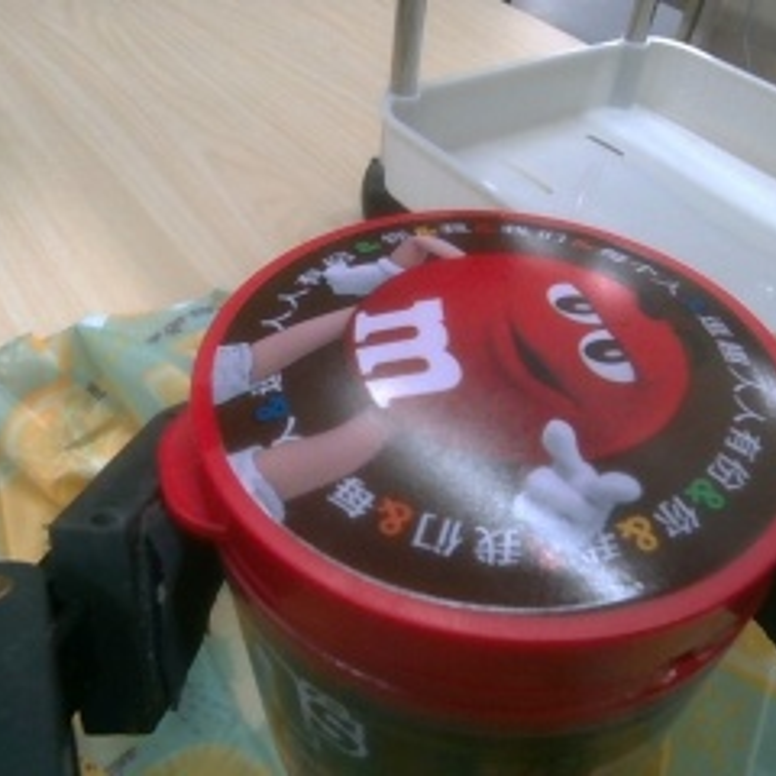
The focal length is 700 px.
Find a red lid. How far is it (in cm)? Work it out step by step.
Position in the image: (489, 460)
Endpoints: (230, 303), (753, 607)
Apparent size = sqrt((753 - 230)^2 + (607 - 303)^2) = 605 px
Actual size ≈ 6.5 cm
Distance = focal length * actual size / apparent size = 700 * 6.5 / 605 = 7.5 cm
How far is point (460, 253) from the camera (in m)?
0.094
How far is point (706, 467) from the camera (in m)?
0.071
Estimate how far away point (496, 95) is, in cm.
34.5
